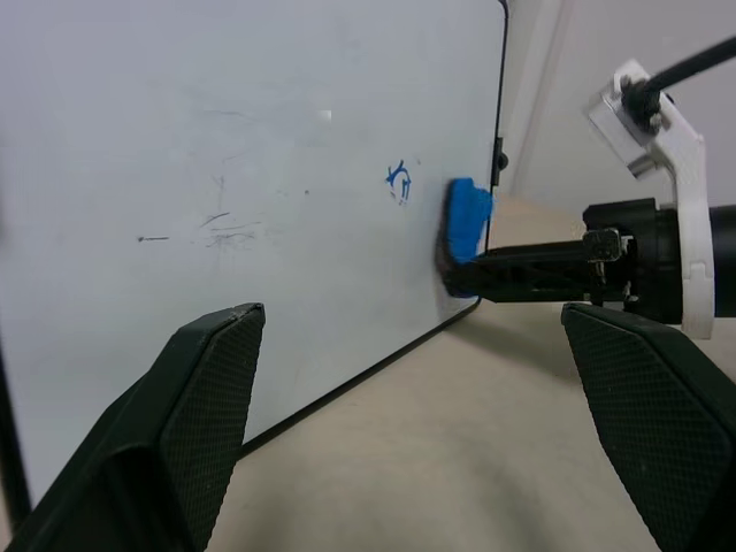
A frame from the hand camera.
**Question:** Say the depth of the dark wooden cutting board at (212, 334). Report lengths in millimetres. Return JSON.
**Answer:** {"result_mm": null}

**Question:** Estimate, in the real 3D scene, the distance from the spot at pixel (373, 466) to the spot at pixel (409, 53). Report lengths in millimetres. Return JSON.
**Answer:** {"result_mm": 174}

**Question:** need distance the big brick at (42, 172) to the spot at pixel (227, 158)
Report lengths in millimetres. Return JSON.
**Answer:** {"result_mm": null}

